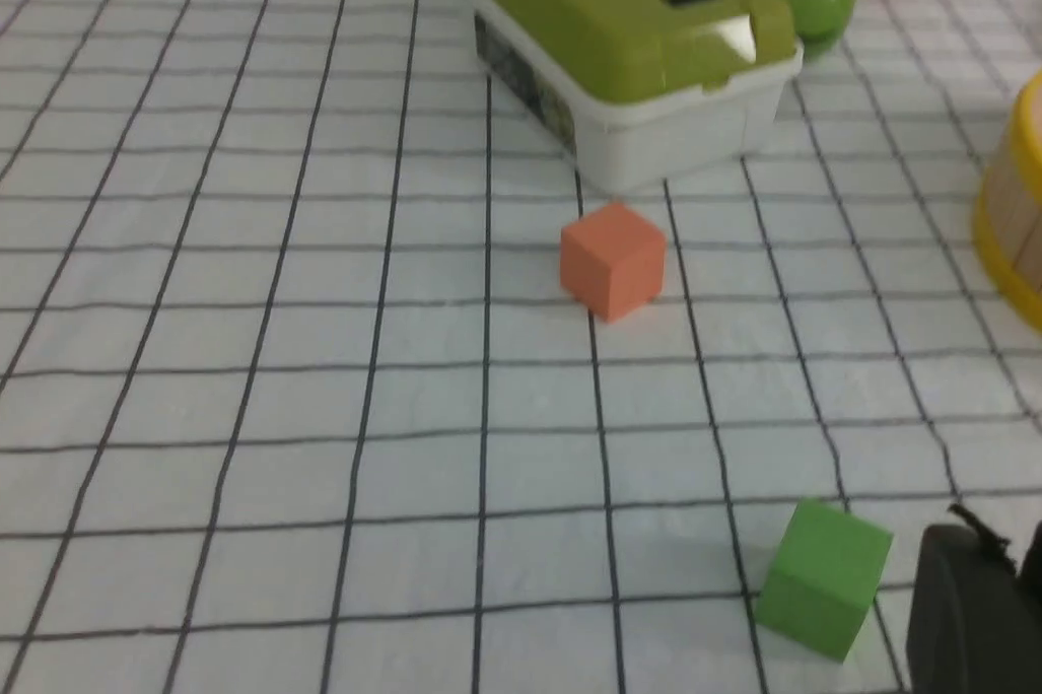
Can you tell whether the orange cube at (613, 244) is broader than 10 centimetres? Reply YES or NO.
NO.

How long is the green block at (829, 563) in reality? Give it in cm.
Roughly 4.8 centimetres.

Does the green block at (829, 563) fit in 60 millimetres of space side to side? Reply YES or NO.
YES.

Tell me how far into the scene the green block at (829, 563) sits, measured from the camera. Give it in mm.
Roughly 308 millimetres.

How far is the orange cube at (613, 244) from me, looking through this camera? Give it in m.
Roughly 0.414 metres.

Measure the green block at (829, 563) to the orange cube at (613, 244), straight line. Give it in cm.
Roughly 17.8 centimetres.

